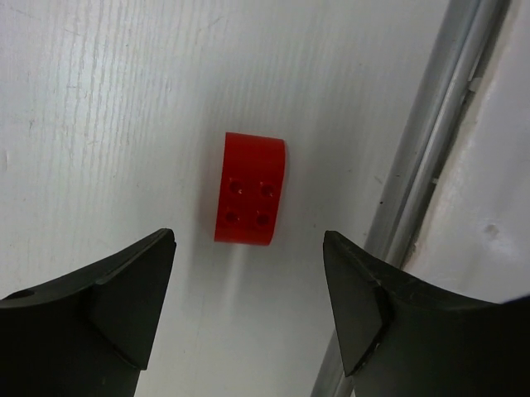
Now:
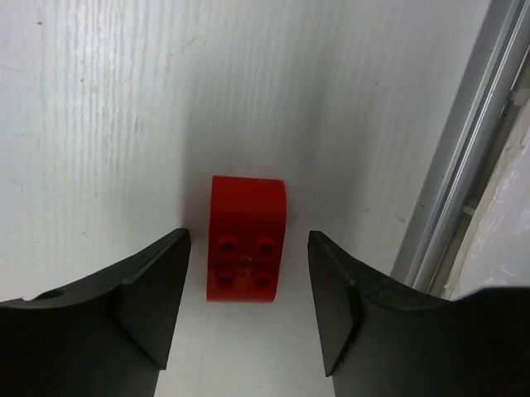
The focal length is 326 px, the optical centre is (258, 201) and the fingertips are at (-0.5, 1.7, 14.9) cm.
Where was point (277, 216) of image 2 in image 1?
[277, 167]
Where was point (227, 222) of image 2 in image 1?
[236, 168]
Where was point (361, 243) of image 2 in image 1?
[344, 200]
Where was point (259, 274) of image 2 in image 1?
[261, 211]
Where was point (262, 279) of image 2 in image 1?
[263, 216]
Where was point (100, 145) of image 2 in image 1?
[136, 99]
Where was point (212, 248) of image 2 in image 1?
[223, 187]
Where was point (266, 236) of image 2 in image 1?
[267, 181]
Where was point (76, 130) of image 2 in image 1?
[118, 86]
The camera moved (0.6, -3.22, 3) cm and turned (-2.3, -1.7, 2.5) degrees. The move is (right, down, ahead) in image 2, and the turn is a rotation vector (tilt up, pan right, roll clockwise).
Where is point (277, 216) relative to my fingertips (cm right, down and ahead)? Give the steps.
In image 1: (277, 167)
Lens distortion: small
With the camera's turn undone = (277, 167) rotated by (2.3, 1.7, -2.5) degrees = (285, 153)
Shift in y = 153 - 216 = -63 px
Pixels from centre = 153 - 201 = -48 px
Depth = (focal length × move down - pixels from centre × move ahead) / shift = (326 × (-3.22) - (-48) × 3) / (-63) = (-1049.72 - (-144)) / (-63) = -905.72 / (-63) = 14.4 cm
Right of the camera = (x - centre x) × depth / focal length = (277 - 258) × 14.4 / 326 = 0.8 cm
Down from the camera = (y - centre y) × depth / focal length = (216 - 201) × 14.4 / 326 = 0.7 cm
From the fingertips = (right, down, depth) - fingertips = (0.8, 0.7, 14.4) - (-0.5, 1.7, 14.9) = (1.3, -1.0, -0.5) cm
Between the fingers? maybe
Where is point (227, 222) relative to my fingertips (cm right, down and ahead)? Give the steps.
In image 1: (236, 168)
Lens distortion: small
With the camera's turn undone = (236, 168) rotated by (2.3, 1.7, -2.5) degrees = (244, 156)
Shift in y = 156 - 222 = -66 px
Pixels from centre = 156 - 201 = -45 px
Depth = (focal length × move down - pixels from centre × move ahead) / shift = (326 × (-3.22) - (-45) × 3) / (-66) = (-1049.72 - (-135)) / (-66) = -914.72 / (-66) = 13.9 cm
Right of the camera = (x - centre x) × depth / focal length = (227 - 258) × 13.9 / 326 = -1.3 cm
Down from the camera = (y - centre y) × depth / focal length = (222 - 201) × 13.9 / 326 = 0.9 cm
From the fingertips = (right, down, depth) - fingertips = (-1.3, 0.9, 13.9) - (-0.5, 1.7, 14.9) = (-0.8, -0.8, -1.0) cm
Between the fingers? maybe
